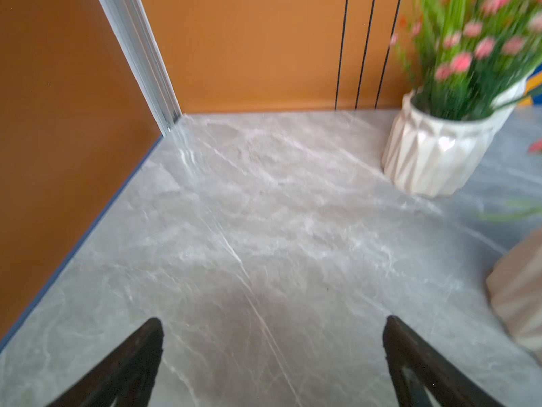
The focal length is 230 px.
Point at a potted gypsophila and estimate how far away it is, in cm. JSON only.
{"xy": [483, 43], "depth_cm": 16.0}
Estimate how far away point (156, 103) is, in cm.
44.2
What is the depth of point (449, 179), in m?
0.24
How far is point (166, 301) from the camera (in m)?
0.21
